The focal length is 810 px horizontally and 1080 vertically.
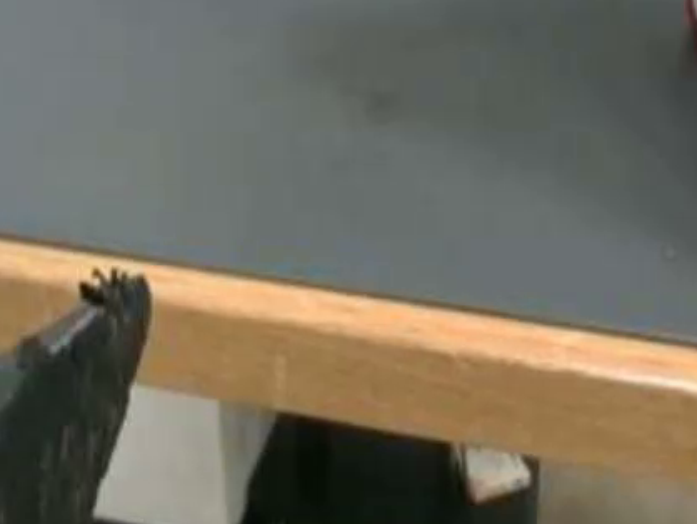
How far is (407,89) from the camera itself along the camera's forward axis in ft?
1.19

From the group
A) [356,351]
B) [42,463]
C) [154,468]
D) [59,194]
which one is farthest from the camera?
[154,468]

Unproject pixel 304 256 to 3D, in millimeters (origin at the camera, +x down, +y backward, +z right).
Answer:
(-1, -256, -13)

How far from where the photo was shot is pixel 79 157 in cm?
31.4

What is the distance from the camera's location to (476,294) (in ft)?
0.78

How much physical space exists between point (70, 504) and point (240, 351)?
13.4 centimetres

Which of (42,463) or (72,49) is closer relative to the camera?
(42,463)

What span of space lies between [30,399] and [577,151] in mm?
255

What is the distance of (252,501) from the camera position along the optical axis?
4.098 ft

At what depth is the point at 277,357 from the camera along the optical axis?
9.29 inches

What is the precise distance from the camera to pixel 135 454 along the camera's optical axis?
3.925 ft

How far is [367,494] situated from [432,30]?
2.995 ft

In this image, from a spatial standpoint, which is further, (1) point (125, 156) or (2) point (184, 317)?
(1) point (125, 156)

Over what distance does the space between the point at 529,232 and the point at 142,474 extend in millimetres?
1035

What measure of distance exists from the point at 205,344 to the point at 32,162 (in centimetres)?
11.2

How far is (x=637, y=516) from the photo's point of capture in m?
1.30

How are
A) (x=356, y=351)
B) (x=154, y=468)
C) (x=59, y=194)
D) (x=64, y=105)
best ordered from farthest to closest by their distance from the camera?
(x=154, y=468) > (x=64, y=105) > (x=59, y=194) > (x=356, y=351)

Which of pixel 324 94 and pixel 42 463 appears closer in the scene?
pixel 42 463

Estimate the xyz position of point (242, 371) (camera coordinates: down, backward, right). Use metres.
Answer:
(0.024, -0.241, -0.030)

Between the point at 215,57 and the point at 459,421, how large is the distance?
221 mm

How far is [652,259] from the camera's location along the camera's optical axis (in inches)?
9.84

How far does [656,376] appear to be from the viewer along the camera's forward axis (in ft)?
0.68

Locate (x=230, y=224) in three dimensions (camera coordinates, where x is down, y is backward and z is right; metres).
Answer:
(-0.009, -0.273, -0.038)
